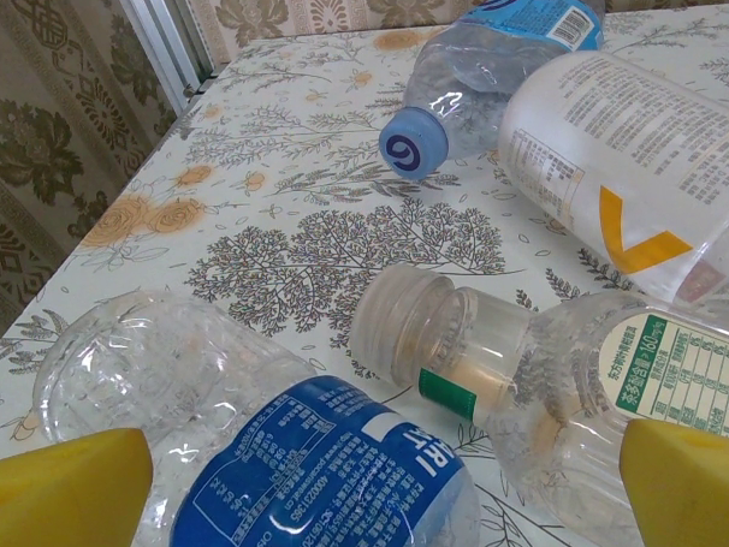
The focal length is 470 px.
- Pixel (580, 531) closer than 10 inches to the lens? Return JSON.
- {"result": true}
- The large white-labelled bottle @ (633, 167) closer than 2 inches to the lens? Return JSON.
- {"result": false}
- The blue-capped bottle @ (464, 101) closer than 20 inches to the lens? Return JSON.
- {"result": true}
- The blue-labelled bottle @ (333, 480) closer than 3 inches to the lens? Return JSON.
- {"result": false}
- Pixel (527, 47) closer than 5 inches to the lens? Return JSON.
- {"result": false}
